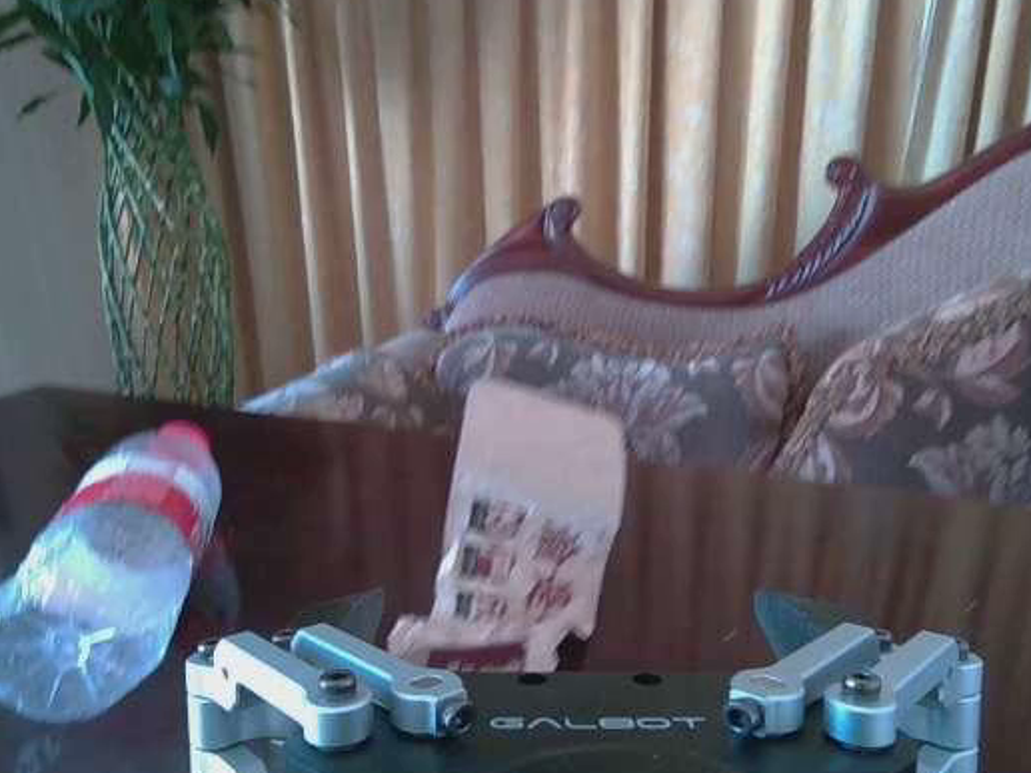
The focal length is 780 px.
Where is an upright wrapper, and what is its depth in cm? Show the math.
Location: (524, 542)
Endpoints: (446, 516), (604, 567)
Span in the image = sqrt((604 - 446)^2 + (567 - 516)^2) = 166 px
True span ≈ 6.8 cm
Distance from the camera = focal length * true span / span in the image = 780 * 6.8 / 166 = 32.0 cm
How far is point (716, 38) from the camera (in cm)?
192.3
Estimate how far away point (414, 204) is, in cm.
239.2
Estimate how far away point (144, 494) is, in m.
0.323
